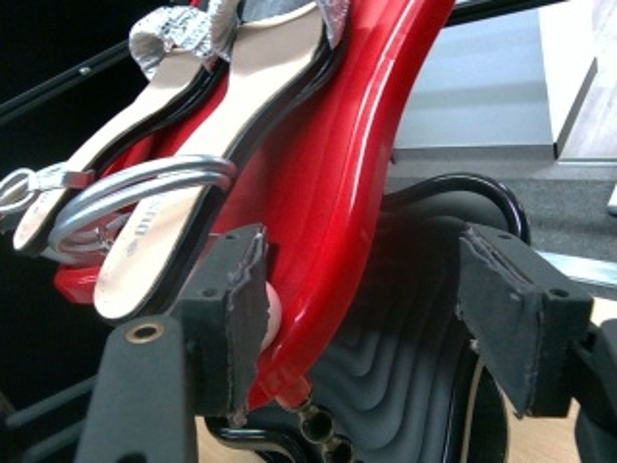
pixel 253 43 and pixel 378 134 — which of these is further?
pixel 253 43

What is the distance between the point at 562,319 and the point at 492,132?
6.085 feet

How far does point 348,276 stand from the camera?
0.567 feet

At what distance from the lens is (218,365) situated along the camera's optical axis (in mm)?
77

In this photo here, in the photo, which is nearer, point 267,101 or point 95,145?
point 267,101

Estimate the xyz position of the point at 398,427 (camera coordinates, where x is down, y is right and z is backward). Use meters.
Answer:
(0.150, 0.069, -0.318)

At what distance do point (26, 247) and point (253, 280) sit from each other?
0.25 m

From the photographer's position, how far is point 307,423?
0.37 metres

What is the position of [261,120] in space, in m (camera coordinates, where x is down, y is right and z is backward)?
(-0.053, -0.022, -0.201)

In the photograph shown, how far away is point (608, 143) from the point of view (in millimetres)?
1558

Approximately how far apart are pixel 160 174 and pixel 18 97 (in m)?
1.23

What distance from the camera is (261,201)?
21.8cm

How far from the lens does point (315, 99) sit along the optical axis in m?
0.22

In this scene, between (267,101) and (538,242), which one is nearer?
(267,101)

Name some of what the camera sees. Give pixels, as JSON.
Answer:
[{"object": "pink ball", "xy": [272, 309]}]

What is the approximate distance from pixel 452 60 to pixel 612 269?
0.95 meters

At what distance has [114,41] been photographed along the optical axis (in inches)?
49.99

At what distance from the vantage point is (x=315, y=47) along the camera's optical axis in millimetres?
211
